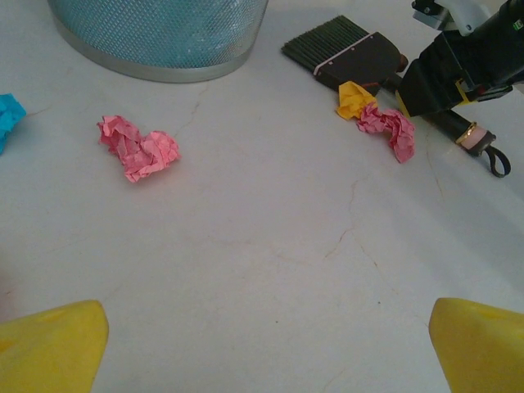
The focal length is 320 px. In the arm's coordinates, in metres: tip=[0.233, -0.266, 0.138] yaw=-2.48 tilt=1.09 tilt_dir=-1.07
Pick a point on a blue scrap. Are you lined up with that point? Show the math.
Blue scrap: at (11, 110)
Going straight down, the gripper lands at: (209, 369)
Offset right in the image ≈ -0.160 m
Offset up in the image ≈ 0.156 m
Image right, in the arm's axes = (cos(yaw), sin(yaw)) = (cos(-2.48), sin(-2.48)) = (-0.789, -0.614)
Image up, in the arm's axes = (-sin(yaw), cos(yaw)) = (0.614, -0.789)
Move = offset right * image right + offset up * image up = -0.160 * (-0.789, -0.614) + 0.156 * (0.614, -0.789) = (0.222, -0.025) m
Target = tip + move = (0.233, -0.266) + (0.222, -0.025) = (0.455, -0.291) m
Distance to move = sqrt(0.222^2 + (-0.025)^2) = 0.223 m
Lined up (within 0.02 m)? 0.223 >= 0.02, so no
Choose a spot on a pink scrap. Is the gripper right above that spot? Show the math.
Pink scrap: at (146, 155)
Going straight down, the gripper lands at: (209, 369)
Offset right in the image ≈ -0.063 m
Offset up in the image ≈ 0.134 m
Image right, in the arm's axes = (cos(yaw), sin(yaw)) = (cos(-2.48), sin(-2.48)) = (-0.789, -0.614)
Image up, in the arm's axes = (-sin(yaw), cos(yaw)) = (0.614, -0.789)
Move = offset right * image right + offset up * image up = -0.063 * (-0.789, -0.614) + 0.134 * (0.614, -0.789) = (0.132, -0.067) m
Target = tip + move = (0.233, -0.266) + (0.132, -0.067) = (0.365, -0.333) m
Distance to move = sqrt(0.132^2 + (-0.067)^2) = 0.148 m
Lined up (within 0.02 m)? 0.148 >= 0.02, so no
